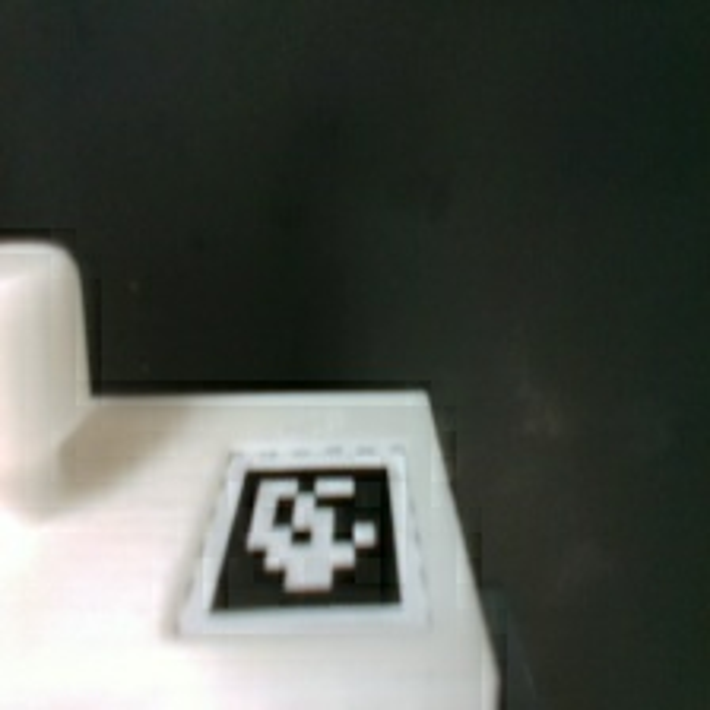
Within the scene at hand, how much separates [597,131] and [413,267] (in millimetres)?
47

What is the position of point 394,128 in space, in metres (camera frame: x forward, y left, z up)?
(0.118, -0.008, 0.029)

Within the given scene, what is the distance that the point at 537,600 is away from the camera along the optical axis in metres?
0.150

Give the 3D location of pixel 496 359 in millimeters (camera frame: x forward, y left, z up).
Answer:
(132, -36, -2)

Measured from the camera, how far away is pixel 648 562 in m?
0.148

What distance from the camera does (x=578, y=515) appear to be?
0.144 m

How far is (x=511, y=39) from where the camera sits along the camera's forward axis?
0.377 feet

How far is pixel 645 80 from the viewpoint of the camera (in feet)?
0.387

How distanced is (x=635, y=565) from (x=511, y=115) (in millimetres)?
86

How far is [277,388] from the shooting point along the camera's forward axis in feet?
0.434

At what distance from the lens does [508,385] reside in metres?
0.134

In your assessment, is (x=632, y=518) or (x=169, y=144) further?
(x=632, y=518)

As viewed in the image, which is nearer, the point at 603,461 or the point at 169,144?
the point at 169,144

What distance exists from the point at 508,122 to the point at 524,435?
0.048 metres

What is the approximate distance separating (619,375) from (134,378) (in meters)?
0.128

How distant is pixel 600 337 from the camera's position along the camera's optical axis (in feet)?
0.432

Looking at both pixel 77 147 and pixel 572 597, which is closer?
pixel 77 147

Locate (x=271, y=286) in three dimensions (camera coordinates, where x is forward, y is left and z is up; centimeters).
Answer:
(12.6, 2.2, 0.9)

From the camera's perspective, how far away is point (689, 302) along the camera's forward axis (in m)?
0.130

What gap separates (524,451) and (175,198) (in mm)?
98
